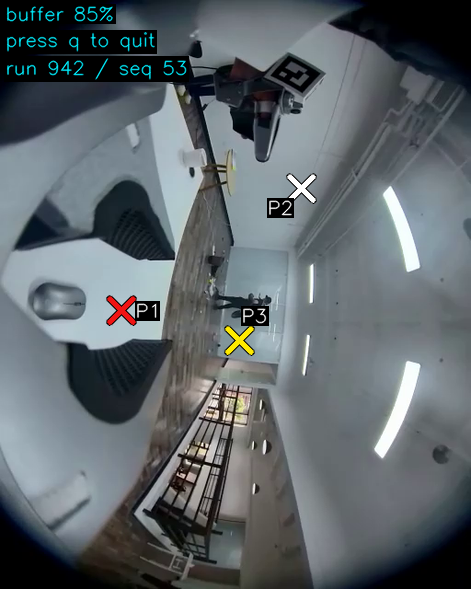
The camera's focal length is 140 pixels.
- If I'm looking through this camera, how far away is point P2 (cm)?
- about 248 centimetres
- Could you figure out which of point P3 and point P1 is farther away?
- point P3
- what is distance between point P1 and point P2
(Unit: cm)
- about 378 centimetres
